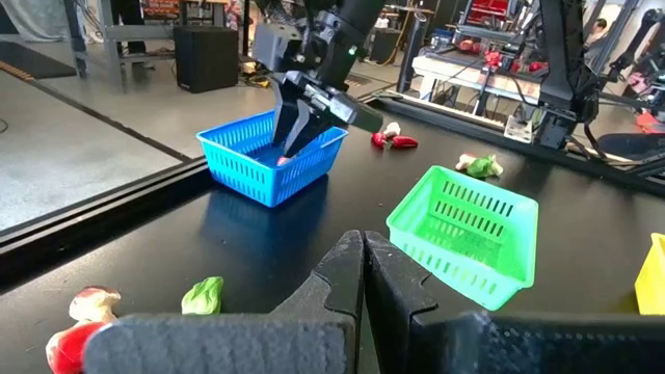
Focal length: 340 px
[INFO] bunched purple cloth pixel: Not in frame
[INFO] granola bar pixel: Not in the image
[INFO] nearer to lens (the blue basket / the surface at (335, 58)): The surface at (335, 58)
